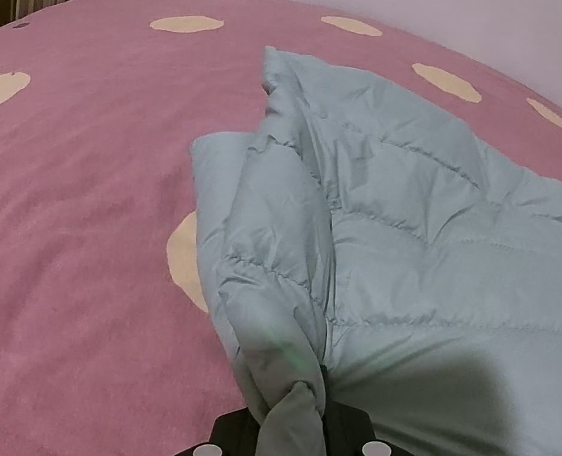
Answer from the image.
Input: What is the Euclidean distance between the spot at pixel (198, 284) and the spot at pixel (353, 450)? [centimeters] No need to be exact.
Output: Roughly 11 centimeters.
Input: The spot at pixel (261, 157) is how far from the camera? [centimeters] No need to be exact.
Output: Roughly 16 centimeters.
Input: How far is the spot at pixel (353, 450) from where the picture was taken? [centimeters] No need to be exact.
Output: Roughly 7 centimeters.
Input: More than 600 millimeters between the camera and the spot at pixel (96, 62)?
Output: No.
